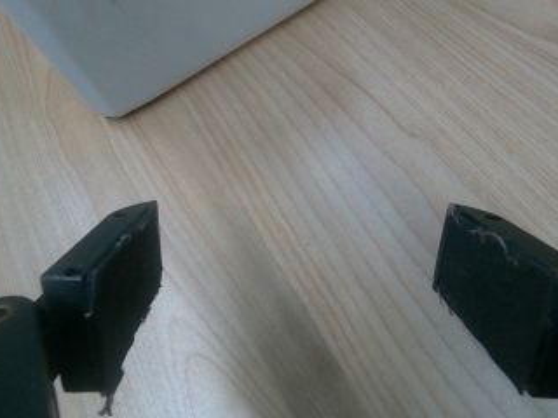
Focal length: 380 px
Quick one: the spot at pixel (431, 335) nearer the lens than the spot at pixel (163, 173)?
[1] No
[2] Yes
2
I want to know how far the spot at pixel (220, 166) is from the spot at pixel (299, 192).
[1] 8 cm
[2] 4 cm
2
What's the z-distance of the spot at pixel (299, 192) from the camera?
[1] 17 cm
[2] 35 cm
1
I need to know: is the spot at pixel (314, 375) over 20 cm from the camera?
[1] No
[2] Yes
1
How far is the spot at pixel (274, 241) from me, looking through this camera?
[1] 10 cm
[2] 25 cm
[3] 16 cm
3
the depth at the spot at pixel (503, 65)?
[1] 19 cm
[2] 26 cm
1
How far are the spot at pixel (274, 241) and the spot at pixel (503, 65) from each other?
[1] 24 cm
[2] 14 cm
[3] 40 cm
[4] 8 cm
2
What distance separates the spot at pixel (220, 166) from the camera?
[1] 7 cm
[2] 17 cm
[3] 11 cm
2
